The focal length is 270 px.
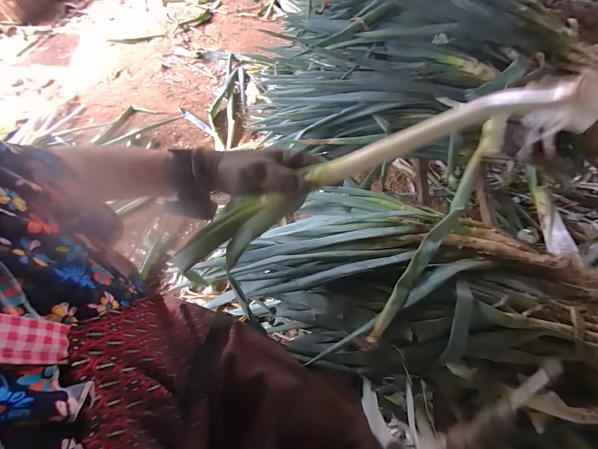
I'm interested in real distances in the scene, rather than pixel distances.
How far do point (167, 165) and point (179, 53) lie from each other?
1.553m

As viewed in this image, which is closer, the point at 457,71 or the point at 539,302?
the point at 539,302

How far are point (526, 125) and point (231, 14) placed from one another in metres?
2.009

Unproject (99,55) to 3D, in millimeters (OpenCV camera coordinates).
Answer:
(-1113, -944, 1498)

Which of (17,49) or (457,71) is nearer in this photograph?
(457,71)

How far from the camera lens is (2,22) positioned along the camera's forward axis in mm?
1541

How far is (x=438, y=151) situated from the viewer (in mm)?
790

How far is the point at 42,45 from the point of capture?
1.498 metres

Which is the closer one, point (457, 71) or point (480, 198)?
point (457, 71)

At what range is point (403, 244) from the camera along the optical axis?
590 millimetres

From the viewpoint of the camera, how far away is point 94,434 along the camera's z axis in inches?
6.84

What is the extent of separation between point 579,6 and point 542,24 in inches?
7.67

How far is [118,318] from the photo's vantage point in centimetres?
22.6

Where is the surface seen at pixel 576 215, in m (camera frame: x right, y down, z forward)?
(1.096, -0.035, 1.062)

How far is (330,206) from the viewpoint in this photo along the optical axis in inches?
28.82

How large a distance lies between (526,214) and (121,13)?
248.8 centimetres

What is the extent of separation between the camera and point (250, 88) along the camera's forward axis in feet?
4.634

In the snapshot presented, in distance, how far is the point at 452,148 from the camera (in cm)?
76.4

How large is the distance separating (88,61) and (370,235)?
5.939 ft

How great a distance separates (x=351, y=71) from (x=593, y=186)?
4.353ft

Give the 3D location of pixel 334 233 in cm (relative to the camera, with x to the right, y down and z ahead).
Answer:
(8.1, 1.9, 60.4)

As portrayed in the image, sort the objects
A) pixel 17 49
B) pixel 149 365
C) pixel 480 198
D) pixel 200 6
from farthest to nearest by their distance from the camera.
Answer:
pixel 200 6, pixel 17 49, pixel 480 198, pixel 149 365

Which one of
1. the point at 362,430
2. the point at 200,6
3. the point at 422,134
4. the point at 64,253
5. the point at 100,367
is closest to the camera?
the point at 100,367
